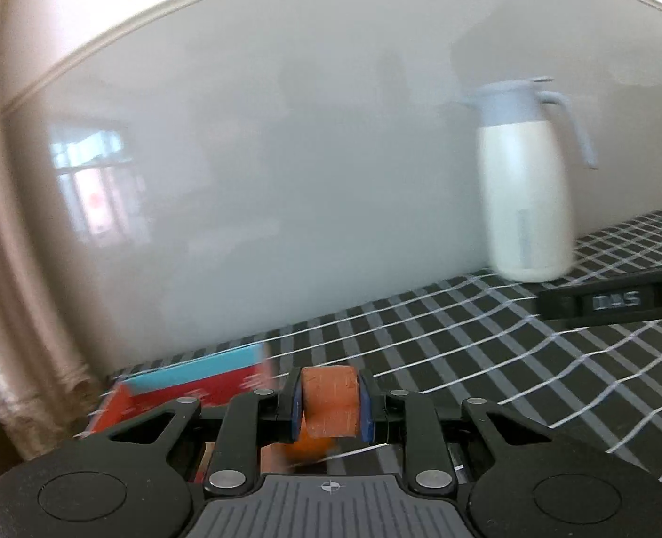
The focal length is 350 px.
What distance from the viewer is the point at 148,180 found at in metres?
0.472

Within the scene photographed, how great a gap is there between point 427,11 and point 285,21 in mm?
221

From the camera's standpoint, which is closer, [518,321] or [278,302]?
[518,321]

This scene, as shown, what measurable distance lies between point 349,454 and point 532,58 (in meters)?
0.647

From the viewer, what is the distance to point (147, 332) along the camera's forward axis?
1.735ft

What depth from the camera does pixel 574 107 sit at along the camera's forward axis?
1.562ft

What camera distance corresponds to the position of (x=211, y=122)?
459mm

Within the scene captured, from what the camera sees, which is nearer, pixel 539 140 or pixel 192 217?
pixel 539 140

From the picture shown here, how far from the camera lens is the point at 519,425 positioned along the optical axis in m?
0.076

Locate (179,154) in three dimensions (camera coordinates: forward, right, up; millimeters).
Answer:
(467, -222, 172)

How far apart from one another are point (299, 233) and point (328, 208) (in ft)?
0.178

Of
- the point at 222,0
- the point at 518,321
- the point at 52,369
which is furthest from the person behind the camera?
the point at 52,369

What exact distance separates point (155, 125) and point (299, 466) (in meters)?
0.489

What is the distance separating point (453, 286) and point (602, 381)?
0.906 feet

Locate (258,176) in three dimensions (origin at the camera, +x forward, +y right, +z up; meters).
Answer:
(0.484, -0.103, 0.132)

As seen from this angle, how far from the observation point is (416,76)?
46.0 centimetres

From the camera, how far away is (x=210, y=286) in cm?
51.8

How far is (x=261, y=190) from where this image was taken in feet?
1.607

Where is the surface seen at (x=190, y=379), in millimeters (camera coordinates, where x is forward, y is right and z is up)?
(337, -149, -114)

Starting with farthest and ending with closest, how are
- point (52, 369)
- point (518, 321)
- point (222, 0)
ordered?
point (52, 369), point (222, 0), point (518, 321)

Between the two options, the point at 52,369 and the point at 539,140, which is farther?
the point at 52,369

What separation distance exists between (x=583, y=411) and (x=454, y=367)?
13.7cm

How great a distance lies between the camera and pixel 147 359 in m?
0.540
